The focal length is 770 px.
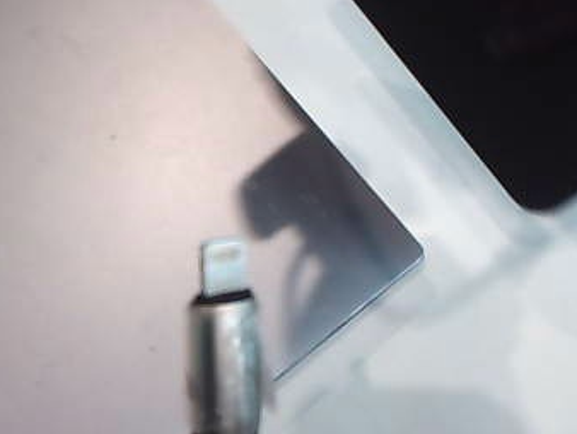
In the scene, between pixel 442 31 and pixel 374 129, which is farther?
pixel 374 129

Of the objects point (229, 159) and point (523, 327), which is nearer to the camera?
point (229, 159)

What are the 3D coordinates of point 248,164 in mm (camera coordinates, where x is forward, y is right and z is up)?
(315, -16, 21)

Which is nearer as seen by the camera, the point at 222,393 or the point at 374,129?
the point at 222,393

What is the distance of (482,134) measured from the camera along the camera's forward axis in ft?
0.99

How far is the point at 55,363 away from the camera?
0.25m

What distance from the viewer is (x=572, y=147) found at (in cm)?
28.8

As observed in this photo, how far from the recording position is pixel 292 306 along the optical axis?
29.2 cm

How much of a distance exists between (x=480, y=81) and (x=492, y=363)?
122 mm

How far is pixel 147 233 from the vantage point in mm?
285

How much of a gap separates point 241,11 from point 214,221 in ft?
0.44

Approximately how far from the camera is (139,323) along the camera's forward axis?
26.8cm

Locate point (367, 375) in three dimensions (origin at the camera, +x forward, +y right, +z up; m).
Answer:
(0.311, 0.032, -0.063)

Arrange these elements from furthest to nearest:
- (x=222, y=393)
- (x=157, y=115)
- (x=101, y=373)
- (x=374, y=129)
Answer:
(x=374, y=129) > (x=157, y=115) > (x=101, y=373) > (x=222, y=393)

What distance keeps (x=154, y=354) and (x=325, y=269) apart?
7.7 cm

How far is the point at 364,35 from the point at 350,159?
0.08 metres

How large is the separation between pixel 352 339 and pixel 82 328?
0.11 metres

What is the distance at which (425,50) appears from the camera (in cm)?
30.2

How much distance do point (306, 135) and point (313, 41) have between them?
0.256 feet

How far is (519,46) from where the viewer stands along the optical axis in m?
0.28

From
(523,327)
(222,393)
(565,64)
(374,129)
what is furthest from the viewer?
(374,129)

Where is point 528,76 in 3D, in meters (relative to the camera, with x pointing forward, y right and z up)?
(0.287, 0.089, 0.053)

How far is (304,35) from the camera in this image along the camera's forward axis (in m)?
0.39
